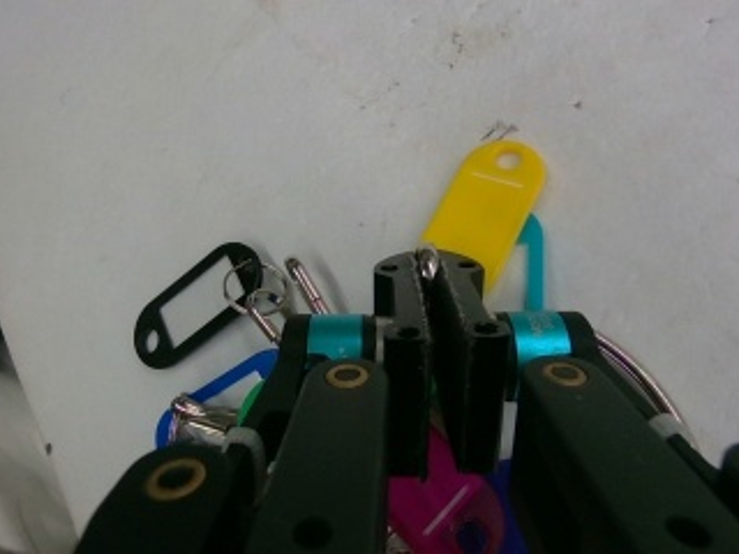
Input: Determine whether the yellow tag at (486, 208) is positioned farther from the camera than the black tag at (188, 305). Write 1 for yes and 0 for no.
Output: 0
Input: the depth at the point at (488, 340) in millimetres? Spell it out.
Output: Seventy-eight millimetres
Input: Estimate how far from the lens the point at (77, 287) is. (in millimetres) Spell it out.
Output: One hundred sixty-six millimetres
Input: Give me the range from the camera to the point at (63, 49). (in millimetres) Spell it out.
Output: Two hundred millimetres
